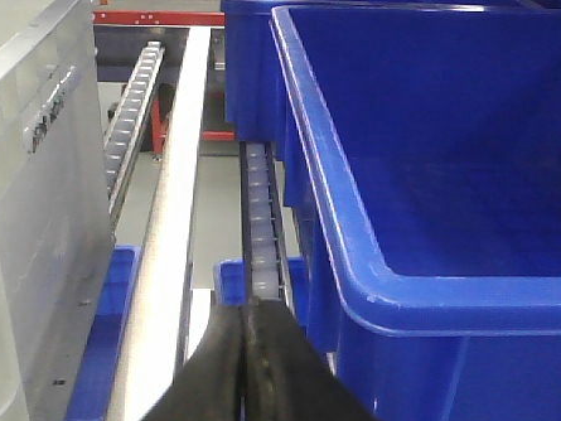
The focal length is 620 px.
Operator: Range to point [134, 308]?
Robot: 0.415 metres
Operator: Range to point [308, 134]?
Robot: 0.357 metres
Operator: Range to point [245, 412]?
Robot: 0.097 metres
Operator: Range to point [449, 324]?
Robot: 0.232 metres
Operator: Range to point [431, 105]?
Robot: 0.674 metres
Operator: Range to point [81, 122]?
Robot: 0.420 metres
